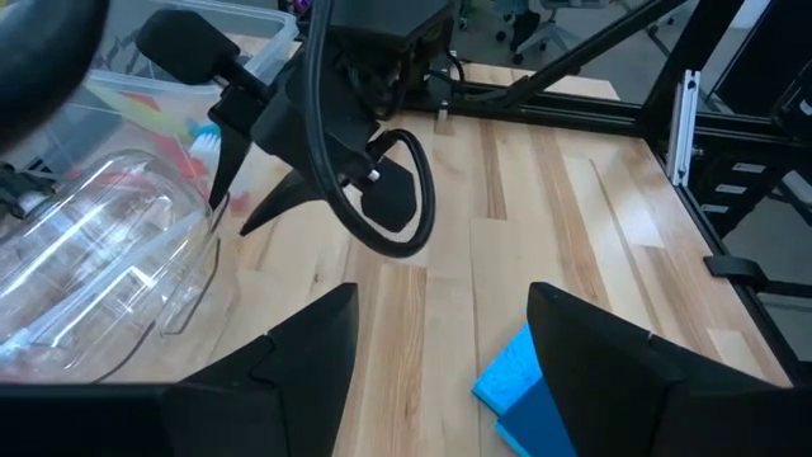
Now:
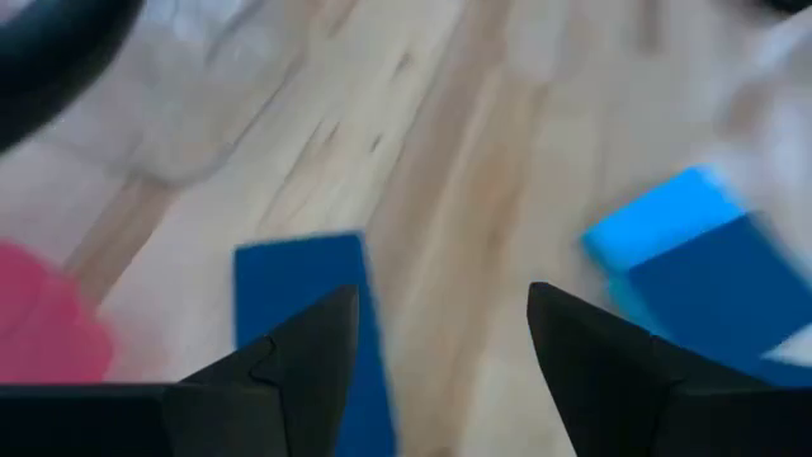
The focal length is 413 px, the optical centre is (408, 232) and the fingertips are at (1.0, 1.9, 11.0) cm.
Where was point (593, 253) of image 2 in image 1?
[482, 401]
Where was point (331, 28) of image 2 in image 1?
[256, 263]
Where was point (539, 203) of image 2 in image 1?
[436, 369]
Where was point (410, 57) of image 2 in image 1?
[321, 273]
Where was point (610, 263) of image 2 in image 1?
[494, 408]
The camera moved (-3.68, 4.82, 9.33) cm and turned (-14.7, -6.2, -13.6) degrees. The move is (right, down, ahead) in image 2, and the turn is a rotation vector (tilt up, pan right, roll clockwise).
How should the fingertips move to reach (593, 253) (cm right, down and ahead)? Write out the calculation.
Same point in image 1: (482, 401)
Lens distortion: small
With the camera's turn undone = (482, 401) rotated by (14.7, 6.2, 13.6) degrees = (494, 306)
Disparity in x = 494 - 593 = -99 px
Pixels from centre = 494 - 408 = 86 px
Depth = (focal length * move right - pixels from centre * move ahead) / disparity = (413 * (-3.68) - 86 * 9.33) / (-99) = (-1519.84 - 802.38) / (-99) = -2322.22 / (-99) = 23.5 cm
Right of the camera = (x - centre x) * depth / focal length = (593 - 408) * 23.5 / 413 = 10.5 cm
Down from the camera = (y - centre y) * depth / focal length = (253 - 232) * 23.5 / 413 = 1.2 cm
Offset = (right, down, depth) - fingertips = (10.5, 1.2, 23.5) - (1.0, 1.9, 11.0) = (9.5, -0.7, 12.5) cm
Would closing now pinch that exact spot? no
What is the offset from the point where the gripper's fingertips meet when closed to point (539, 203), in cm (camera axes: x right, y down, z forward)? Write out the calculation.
Same point in image 1: (436, 369)
Lens distortion: small
With the camera's turn undone = (436, 369) rotated by (14.7, 6.2, 13.6) degrees = (459, 268)
Disparity in x = 459 - 539 = -80 px
Pixels from centre = 459 - 408 = 51 px
Depth = (focal length * move right - pixels from centre * move ahead) / disparity = (413 * (-3.68) - 51 * 9.33) / (-80) = (-1519.84 - 475.83) / (-80) = -1995.67 / (-80) = 24.9 cm
Right of the camera = (x - centre x) * depth / focal length = (539 - 408) * 24.9 / 413 = 7.9 cm
Down from the camera = (y - centre y) * depth / focal length = (203 - 232) * 24.9 / 413 = -1.7 cm
Offset = (right, down, depth) - fingertips = (7.9, -1.7, 24.9) - (1.0, 1.9, 11.0) = (6.9, -3.6, 13.9) cm
Would closing now pinch that exact spot? no
